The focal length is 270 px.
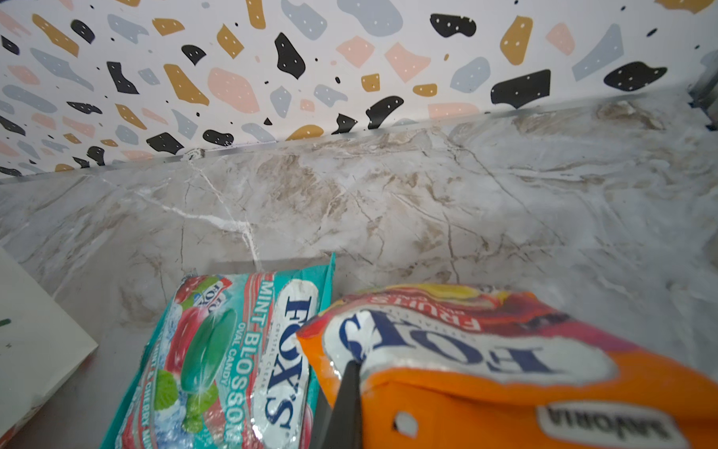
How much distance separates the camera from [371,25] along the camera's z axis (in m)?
0.256

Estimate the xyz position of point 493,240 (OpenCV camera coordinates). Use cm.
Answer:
(10.6, 1.2, 21.0)

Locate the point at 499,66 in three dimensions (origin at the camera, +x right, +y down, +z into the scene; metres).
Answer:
(0.143, -0.150, 0.268)

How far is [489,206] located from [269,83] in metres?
0.278

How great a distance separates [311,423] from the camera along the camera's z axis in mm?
158

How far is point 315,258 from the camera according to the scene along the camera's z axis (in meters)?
0.244

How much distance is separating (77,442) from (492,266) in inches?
13.69

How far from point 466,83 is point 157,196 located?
1.334 feet

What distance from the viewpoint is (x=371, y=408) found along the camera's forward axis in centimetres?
7.0

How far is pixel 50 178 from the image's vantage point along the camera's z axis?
1.529ft

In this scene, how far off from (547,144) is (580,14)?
0.340ft

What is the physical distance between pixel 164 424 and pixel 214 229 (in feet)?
0.574

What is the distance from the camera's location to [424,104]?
0.311m

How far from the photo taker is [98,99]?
370mm

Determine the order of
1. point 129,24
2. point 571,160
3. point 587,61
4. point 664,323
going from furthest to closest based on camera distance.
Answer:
point 129,24
point 587,61
point 571,160
point 664,323

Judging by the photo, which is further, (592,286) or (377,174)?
(377,174)

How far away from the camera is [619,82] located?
0.264m

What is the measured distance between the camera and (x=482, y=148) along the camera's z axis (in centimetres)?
26.0

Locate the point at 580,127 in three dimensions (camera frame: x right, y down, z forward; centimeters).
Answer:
(20.5, -8.4, 24.4)

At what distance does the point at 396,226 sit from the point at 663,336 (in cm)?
17.8

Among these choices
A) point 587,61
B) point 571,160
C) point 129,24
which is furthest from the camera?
point 129,24
